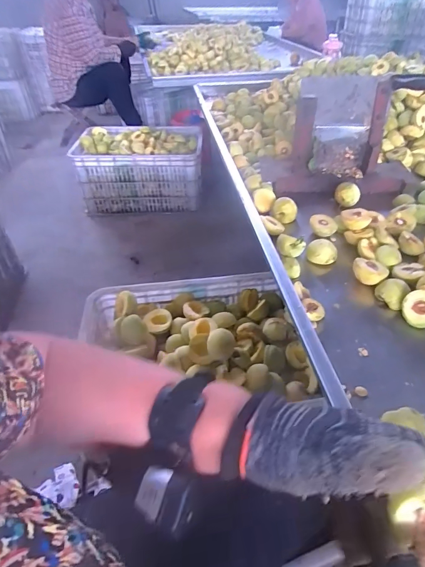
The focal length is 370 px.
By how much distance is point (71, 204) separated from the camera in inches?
61.46

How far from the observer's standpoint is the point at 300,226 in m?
0.832

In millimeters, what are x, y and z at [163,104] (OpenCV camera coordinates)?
(-267, -999, 2007)

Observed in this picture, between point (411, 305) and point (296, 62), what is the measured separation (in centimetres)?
186.9

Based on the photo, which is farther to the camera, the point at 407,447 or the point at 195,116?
the point at 195,116

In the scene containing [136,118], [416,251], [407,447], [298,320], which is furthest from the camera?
[136,118]

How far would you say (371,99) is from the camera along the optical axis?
0.820m

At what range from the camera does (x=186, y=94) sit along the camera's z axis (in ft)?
6.461

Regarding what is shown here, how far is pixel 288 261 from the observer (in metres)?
0.700

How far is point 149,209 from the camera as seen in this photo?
1565 mm

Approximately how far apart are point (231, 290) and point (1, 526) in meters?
0.721

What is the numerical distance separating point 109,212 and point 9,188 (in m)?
0.557

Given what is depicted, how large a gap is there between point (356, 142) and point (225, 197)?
0.810m

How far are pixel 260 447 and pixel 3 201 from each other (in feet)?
5.873

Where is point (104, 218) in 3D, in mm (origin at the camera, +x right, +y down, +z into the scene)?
(-450, -280, 1578)

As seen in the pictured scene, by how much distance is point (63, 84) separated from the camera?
72.61 inches

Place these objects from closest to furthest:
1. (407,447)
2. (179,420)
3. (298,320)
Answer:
(407,447)
(179,420)
(298,320)

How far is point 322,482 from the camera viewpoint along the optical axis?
8.98 inches

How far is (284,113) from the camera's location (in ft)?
3.952

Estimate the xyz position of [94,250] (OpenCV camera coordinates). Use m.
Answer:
(-0.455, -0.136, 1.480)

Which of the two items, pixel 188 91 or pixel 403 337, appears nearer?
pixel 403 337

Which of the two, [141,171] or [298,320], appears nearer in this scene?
[298,320]

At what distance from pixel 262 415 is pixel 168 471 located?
0.254 ft
